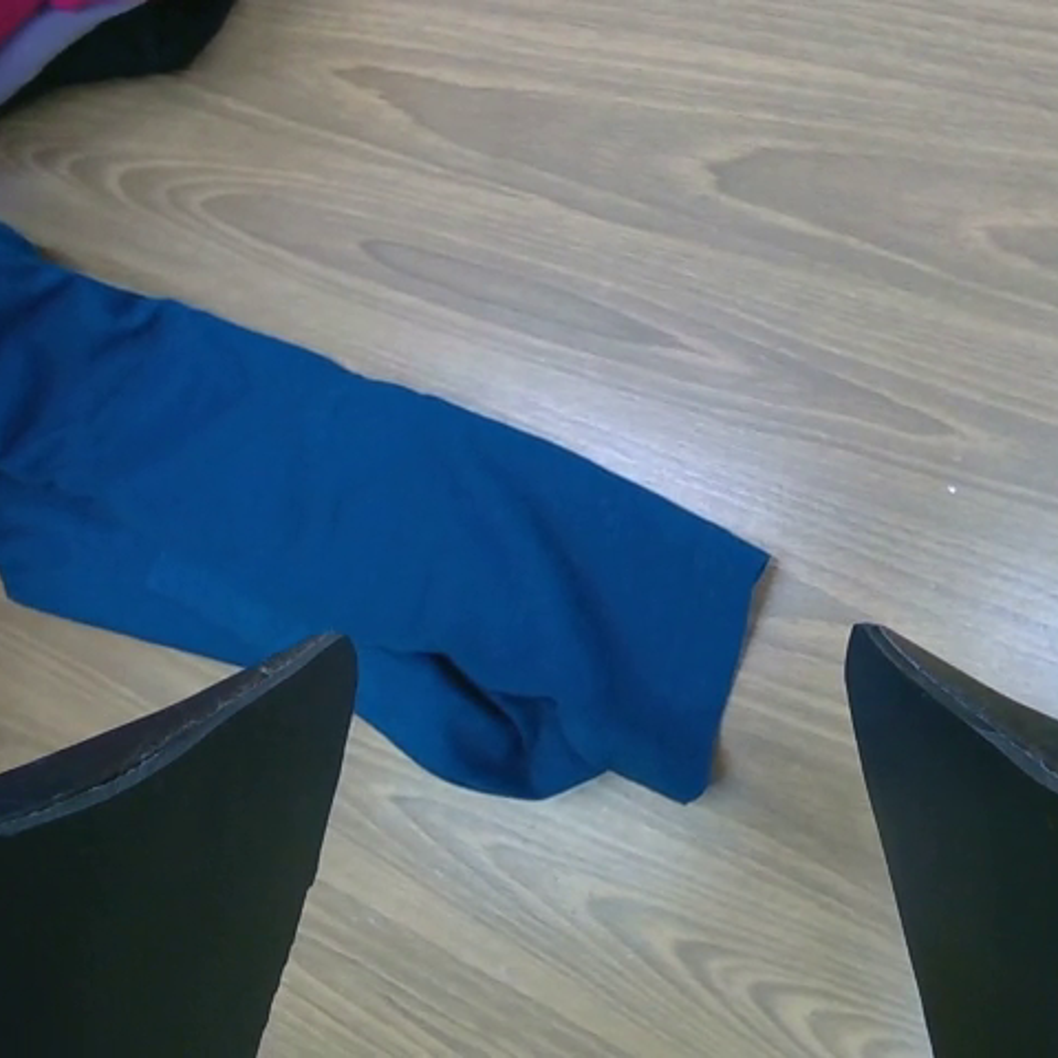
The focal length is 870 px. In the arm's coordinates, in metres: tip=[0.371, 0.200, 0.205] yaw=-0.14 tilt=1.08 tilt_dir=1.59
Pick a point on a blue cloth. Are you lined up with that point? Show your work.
Blue cloth: pixel (175, 479)
Spot straight below the gripper: (758, 671)
Error right in the image ≈ -0.255 m
Error up in the image ≈ 0.088 m
Image right, in the arm's axes = (cos(yaw), sin(yaw)) = (cos(-0.14), sin(-0.14)) = (0.990, -0.140)
Image up, in the arm's axes = (-sin(yaw), cos(yaw)) = (0.140, 0.990)
Move = error right × image right + error up × image up = -0.255 × (0.990, -0.140) + 0.088 × (0.140, 0.990) = (-0.240, 0.123) m
Target = tip + move = (0.371, 0.200) + (-0.240, 0.123) = (0.131, 0.323) m
Length of the move = √((-0.240)² + 0.123²) = 0.270 m
Lined up (within 0.02 m)? 0.270 ≥ 0.02, so no
